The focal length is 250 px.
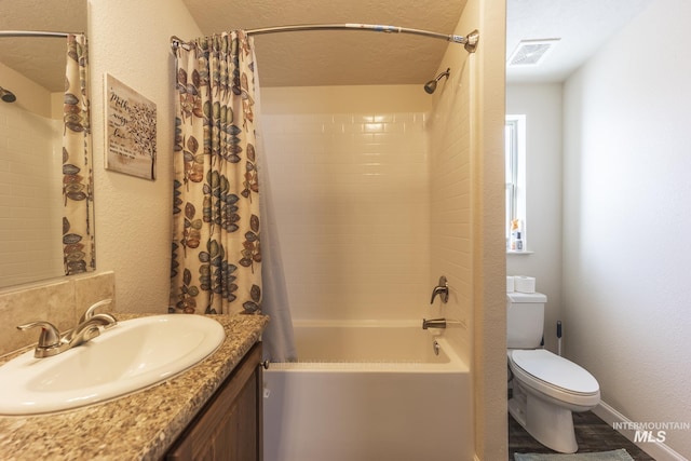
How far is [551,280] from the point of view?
1.92 metres

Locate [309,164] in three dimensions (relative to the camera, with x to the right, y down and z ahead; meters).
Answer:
(-0.28, -0.51, 1.89)

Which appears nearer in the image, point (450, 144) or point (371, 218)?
point (450, 144)

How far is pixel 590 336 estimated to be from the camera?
5.58ft

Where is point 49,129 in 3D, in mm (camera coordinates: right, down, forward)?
(-827, -283, 686)

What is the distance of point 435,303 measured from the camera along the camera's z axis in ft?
5.49

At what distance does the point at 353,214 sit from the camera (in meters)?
1.89

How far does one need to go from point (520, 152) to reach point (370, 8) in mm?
1580

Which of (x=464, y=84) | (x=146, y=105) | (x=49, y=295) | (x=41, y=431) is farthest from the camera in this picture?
(x=464, y=84)

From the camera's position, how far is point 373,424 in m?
1.10

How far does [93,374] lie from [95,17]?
1098mm

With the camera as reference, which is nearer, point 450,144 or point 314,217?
point 450,144

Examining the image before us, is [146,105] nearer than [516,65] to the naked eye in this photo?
Yes

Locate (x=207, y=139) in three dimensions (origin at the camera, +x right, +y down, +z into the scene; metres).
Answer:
(-0.63, -0.42, 1.13)

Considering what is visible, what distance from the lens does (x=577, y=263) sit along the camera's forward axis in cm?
180

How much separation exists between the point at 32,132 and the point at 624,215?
104 inches

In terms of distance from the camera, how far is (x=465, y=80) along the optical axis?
118 cm

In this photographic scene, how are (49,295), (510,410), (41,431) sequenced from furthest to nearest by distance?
(510,410)
(49,295)
(41,431)

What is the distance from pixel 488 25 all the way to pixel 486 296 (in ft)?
3.68

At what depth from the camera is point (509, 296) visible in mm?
1761

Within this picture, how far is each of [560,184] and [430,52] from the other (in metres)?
1.44

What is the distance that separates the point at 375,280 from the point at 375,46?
1534 mm

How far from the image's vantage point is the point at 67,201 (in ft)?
2.40
